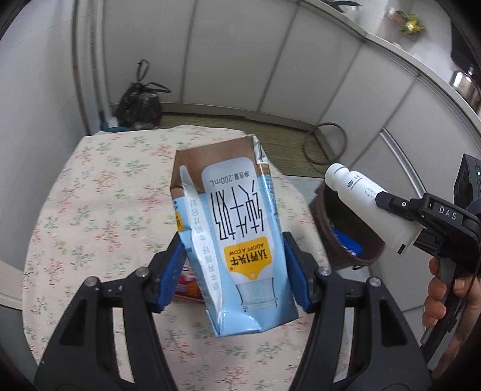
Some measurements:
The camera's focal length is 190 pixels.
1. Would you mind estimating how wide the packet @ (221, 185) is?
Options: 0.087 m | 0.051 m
0.051 m
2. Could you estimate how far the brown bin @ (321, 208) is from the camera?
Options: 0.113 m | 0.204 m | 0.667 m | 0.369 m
0.369 m
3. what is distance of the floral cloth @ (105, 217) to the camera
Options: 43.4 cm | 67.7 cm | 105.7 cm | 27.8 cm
27.8 cm
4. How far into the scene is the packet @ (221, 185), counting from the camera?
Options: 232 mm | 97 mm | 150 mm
97 mm
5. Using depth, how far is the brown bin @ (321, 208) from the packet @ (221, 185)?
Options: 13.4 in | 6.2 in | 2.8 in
13.4 in
